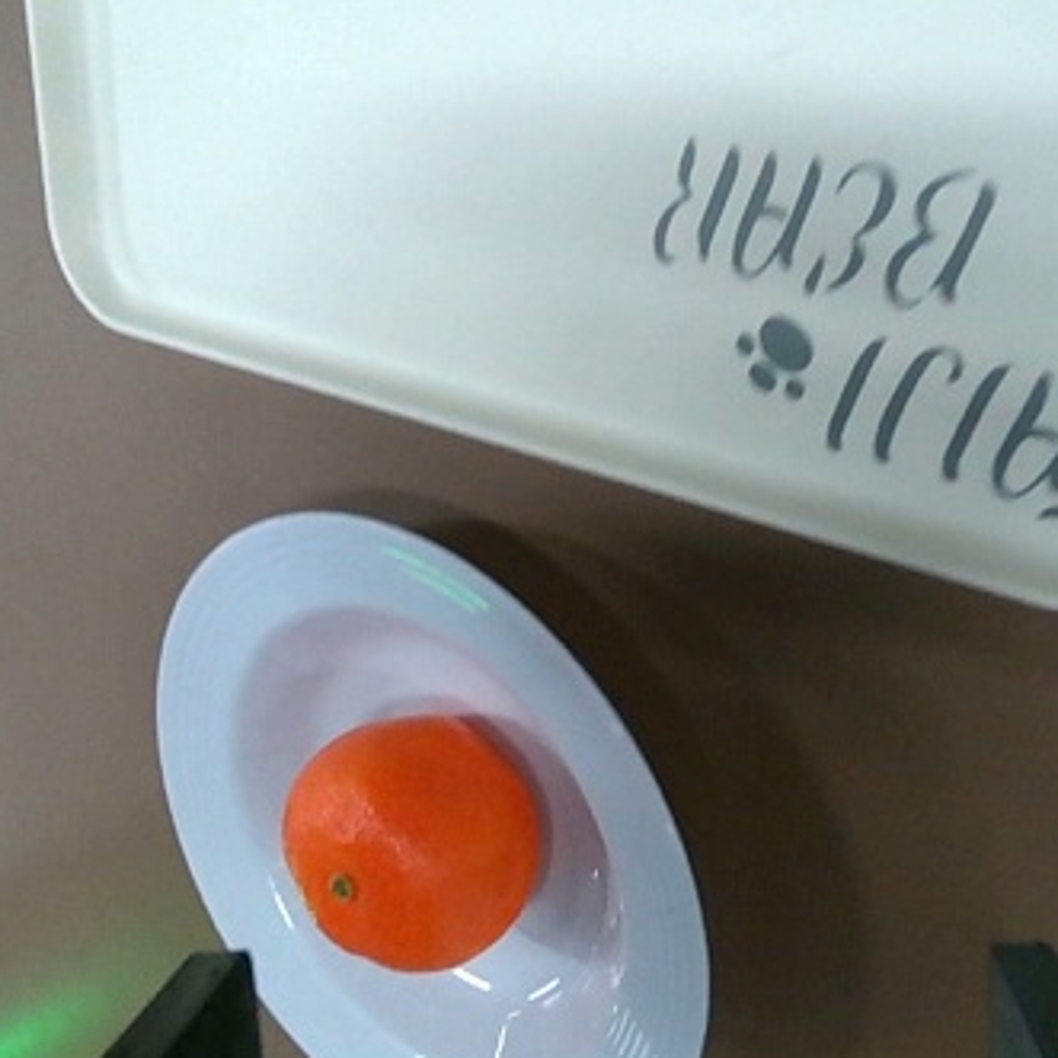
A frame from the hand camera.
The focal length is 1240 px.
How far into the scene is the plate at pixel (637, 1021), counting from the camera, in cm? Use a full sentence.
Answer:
Along the camera's viewing axis, the plate at pixel (637, 1021) is 34.5 centimeters out.
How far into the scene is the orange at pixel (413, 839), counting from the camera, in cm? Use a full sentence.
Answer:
Along the camera's viewing axis, the orange at pixel (413, 839) is 33.9 centimeters out.
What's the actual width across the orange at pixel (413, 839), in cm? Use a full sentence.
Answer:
The span of the orange at pixel (413, 839) from edge to edge is 7.2 centimeters.
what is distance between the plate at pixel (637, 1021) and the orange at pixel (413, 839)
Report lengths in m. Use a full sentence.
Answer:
The distance separating the plate at pixel (637, 1021) and the orange at pixel (413, 839) is roughly 0.081 meters.
